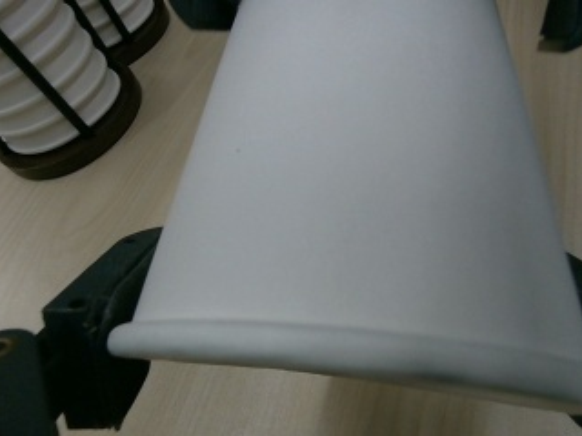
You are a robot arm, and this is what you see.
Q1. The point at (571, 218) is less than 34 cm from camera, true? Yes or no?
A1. yes

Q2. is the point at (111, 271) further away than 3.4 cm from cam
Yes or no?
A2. yes

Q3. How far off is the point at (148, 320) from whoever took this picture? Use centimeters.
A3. That's 5.9 cm.

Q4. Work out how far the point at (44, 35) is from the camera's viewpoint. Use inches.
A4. About 8.4 in from the camera.

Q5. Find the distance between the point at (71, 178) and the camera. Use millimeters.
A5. Close to 251 mm.

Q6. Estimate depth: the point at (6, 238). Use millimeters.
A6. Somewhere near 236 mm.

